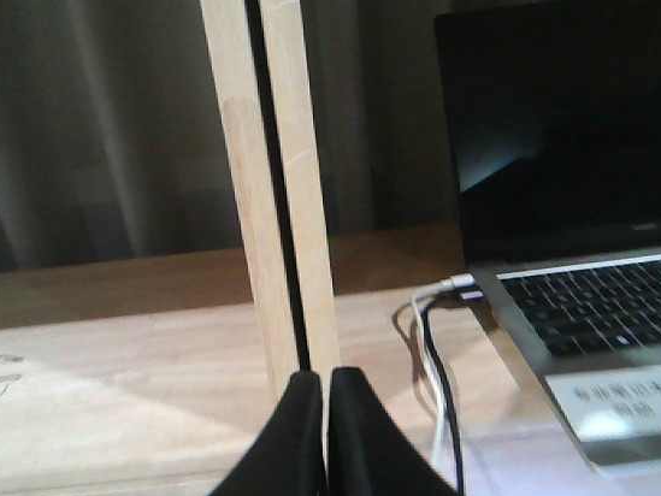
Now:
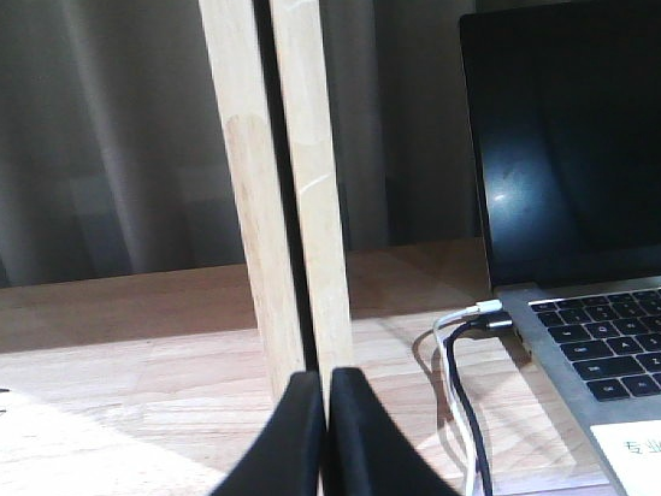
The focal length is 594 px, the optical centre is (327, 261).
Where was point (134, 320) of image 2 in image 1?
[136, 298]
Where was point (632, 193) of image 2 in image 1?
[593, 177]
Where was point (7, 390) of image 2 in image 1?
[22, 358]
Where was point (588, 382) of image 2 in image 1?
[546, 343]
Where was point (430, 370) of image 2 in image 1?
[408, 336]
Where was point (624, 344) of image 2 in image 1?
[581, 311]
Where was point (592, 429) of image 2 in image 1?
[548, 382]
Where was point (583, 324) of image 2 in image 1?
[545, 294]
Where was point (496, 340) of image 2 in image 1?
[467, 309]
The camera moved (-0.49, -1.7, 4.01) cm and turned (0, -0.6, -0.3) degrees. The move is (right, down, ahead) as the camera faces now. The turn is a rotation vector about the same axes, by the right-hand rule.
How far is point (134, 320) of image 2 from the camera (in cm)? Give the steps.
Same point in image 1: (136, 298)
Lens distortion: small
With the camera's turn undone = (136, 298) rotated by (0, 0.6, 0.3) degrees = (143, 297)
Shift in y = 297 - 320 = -23 px
Pixels from centre = 297 - 261 = 36 px
Depth = (focal length * move down - pixels from centre * move ahead) / shift = (594 * (-1.7) - 36 * 4.01) / (-23) = (-1009.8 - 144.36) / (-23) = -1154.16 / (-23) = 50.2 cm
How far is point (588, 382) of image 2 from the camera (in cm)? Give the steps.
Same point in image 1: (546, 343)
Lens distortion: small
With the camera's turn undone = (546, 343) rotated by (0, 0.6, 0.3) degrees = (553, 344)
Shift in y = 344 - 382 = -38 px
Pixels from centre = 344 - 261 = 83 px
Depth = (focal length * move down - pixels from centre * move ahead) / shift = (594 * (-1.7) - 83 * 4.01) / (-38) = (-1009.8 - 332.83) / (-38) = -1342.63 / (-38) = 35.3 cm
